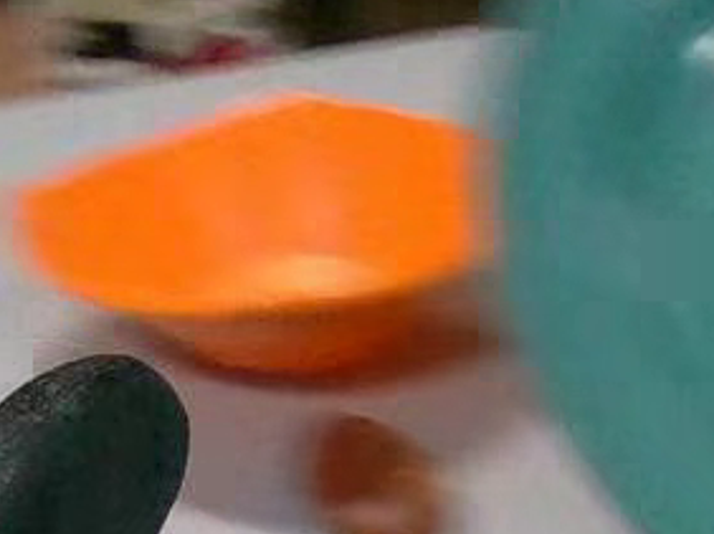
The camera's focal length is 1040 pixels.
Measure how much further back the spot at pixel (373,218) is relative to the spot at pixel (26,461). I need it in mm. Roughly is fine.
332 millimetres
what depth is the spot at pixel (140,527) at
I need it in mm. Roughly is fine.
93 millimetres
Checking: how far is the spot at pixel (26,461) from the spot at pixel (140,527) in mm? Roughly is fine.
20 millimetres
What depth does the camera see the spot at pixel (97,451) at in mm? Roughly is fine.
84 millimetres
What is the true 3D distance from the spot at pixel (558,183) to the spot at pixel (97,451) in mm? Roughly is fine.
119 millimetres
